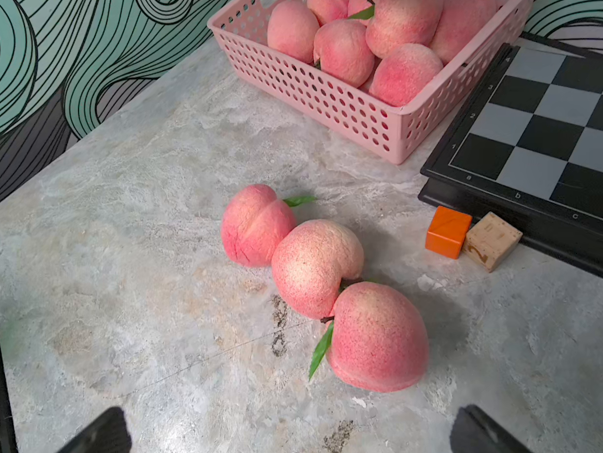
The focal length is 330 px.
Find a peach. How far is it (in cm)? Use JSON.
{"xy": [319, 256], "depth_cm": 26.0}
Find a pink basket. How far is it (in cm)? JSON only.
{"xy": [388, 129], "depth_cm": 32.4}
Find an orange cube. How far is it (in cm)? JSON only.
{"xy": [450, 225], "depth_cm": 28.6}
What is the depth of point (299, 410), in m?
0.28
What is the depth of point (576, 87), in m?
0.30
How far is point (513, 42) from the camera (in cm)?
39.3
